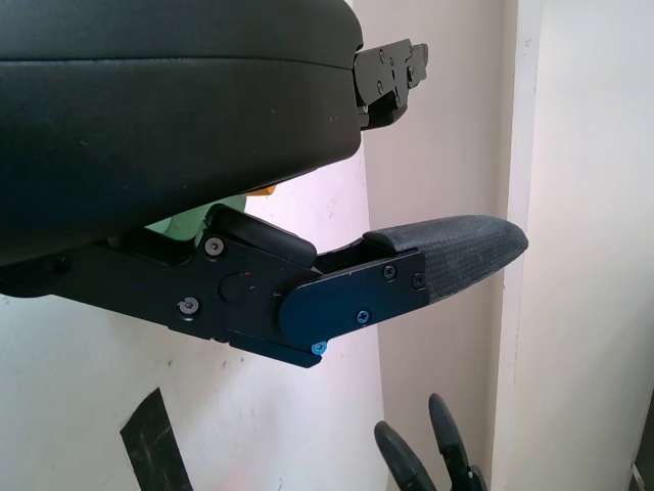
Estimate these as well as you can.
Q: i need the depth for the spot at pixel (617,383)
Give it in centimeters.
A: 71.8
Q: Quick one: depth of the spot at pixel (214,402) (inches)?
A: 10.4
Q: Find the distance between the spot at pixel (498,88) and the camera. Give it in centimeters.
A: 54.4
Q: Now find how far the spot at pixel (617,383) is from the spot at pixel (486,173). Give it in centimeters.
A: 47.7
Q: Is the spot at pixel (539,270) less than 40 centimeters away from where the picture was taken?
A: No
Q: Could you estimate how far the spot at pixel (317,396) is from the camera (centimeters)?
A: 45.4
